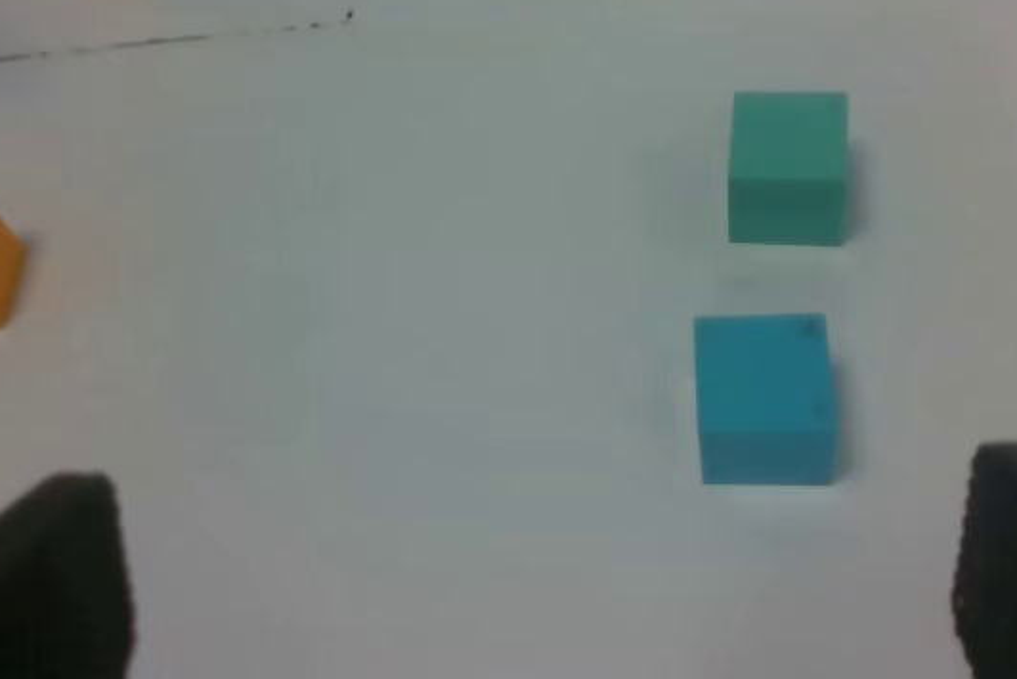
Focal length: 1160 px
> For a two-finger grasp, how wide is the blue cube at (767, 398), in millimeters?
From the image, the width of the blue cube at (767, 398) is estimated at 41mm.
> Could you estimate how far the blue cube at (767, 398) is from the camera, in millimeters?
The distance between the lens and the blue cube at (767, 398) is 350mm.
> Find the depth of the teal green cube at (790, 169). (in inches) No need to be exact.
From where the picture was taken, the teal green cube at (790, 169) is about 16in away.
